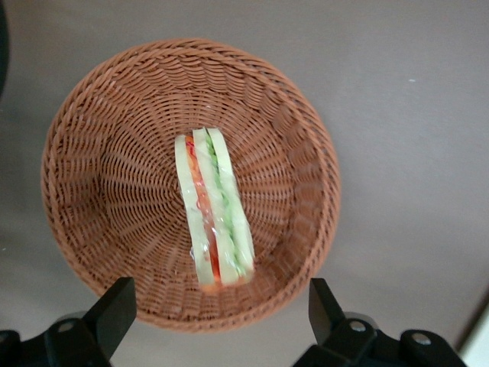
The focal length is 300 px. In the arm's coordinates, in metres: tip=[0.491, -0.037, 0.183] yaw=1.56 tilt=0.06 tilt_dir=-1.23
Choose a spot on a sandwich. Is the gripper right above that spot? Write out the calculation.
Sandwich: at (213, 209)
Spot straight below the gripper: (237, 229)
Gap right in the image ≈ -0.021 m
Gap up in the image ≈ 0.017 m
Image right, in the arm's axes = (cos(yaw), sin(yaw)) = (cos(1.56), sin(1.56)) = (0.011, 1.000)
Image up, in the arm's axes = (-sin(yaw), cos(yaw)) = (-1.000, 0.011)
Move = gap right * image right + gap up * image up = -0.021 * (0.011, 1.000) + 0.017 * (-1.000, 0.011) = (-0.017, -0.021) m
Goal = tip + move = (0.491, -0.037) + (-0.017, -0.021) = (0.474, -0.058) m
Distance to move = sqrt((-0.017)^2 + (-0.021)^2) = 0.027 m
Lined up (within 0.02 m)? 0.027 >= 0.02, so no
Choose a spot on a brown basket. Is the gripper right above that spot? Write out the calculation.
Brown basket: at (92, 115)
Spot straight below the gripper: (237, 229)
Gap right in the image ≈ -0.148 m
Gap up in the image ≈ 0.099 m
Image right, in the arm's axes = (cos(yaw), sin(yaw)) = (cos(1.56), sin(1.56)) = (0.011, 1.000)
Image up, in the arm's axes = (-sin(yaw), cos(yaw)) = (-1.000, 0.011)
Move = gap right * image right + gap up * image up = -0.148 * (0.011, 1.000) + 0.099 * (-1.000, 0.011) = (-0.101, -0.147) m
Goal = tip + move = (0.491, -0.037) + (-0.101, -0.147) = (0.390, -0.184) m
Distance to move = sqrt((-0.101)^2 + (-0.147)^2) = 0.178 m
Lined up (within 0.02 m)? 0.178 >= 0.02, so no
